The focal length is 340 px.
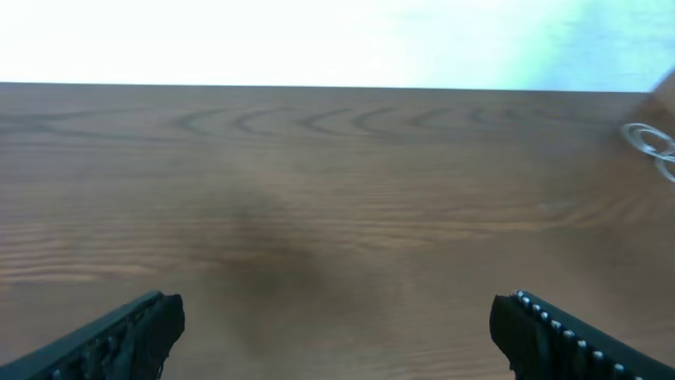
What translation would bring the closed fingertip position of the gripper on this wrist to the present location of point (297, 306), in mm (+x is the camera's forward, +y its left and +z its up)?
(291, 47, -97)

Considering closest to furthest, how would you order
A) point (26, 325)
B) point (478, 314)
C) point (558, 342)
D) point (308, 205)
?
point (558, 342), point (26, 325), point (478, 314), point (308, 205)

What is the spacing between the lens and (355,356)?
364 millimetres

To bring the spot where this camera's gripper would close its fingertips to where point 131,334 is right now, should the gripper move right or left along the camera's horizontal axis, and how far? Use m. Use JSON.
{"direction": "left", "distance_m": 0.043}

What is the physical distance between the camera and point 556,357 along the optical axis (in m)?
0.069

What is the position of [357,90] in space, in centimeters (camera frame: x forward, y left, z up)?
(65.6, -3.2, 19.2)

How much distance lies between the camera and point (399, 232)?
1.543ft

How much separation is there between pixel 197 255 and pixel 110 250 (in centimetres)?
9.7

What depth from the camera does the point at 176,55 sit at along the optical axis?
21.45 inches

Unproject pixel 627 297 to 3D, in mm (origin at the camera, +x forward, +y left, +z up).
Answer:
(465, -394, -146)

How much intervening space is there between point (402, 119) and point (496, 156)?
178 mm

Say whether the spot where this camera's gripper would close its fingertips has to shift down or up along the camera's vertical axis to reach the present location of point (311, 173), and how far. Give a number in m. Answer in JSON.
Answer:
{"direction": "up", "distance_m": 0.059}

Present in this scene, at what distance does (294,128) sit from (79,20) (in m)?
0.336

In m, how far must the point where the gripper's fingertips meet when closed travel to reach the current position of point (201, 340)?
0.313

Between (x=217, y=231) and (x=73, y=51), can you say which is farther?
(x=73, y=51)

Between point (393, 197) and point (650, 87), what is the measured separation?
2.694 feet

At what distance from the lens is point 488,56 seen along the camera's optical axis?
67.2 centimetres

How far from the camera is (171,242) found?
0.407m

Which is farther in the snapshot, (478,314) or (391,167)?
(391,167)

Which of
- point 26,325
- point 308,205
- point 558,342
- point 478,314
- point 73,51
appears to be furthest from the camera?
point 73,51

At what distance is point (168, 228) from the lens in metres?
0.417

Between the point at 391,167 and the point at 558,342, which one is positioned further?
the point at 391,167

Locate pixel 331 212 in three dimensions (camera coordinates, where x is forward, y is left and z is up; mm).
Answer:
(472, 12, -30)

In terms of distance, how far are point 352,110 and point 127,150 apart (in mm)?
362

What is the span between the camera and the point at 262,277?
1.312 feet

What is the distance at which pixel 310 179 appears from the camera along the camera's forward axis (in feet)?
1.646

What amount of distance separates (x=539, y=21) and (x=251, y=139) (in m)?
0.572
